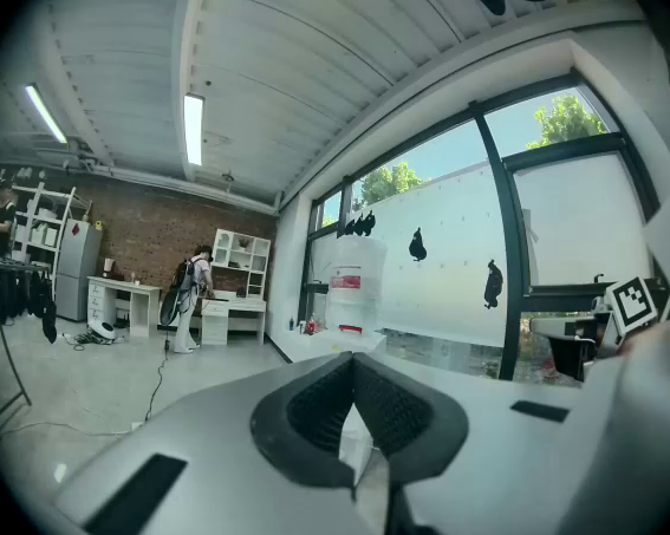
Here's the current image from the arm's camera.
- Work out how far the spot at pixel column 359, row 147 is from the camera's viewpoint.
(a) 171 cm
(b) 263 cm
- (a) 171 cm
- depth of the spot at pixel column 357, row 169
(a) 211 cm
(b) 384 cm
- (a) 211 cm
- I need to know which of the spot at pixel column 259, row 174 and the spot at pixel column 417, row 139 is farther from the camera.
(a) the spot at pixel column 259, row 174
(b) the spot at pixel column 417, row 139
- (a) the spot at pixel column 259, row 174
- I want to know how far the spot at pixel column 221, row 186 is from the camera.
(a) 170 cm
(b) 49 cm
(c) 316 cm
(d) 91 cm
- (c) 316 cm
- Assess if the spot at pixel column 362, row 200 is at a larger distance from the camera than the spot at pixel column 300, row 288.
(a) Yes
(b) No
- (b) No
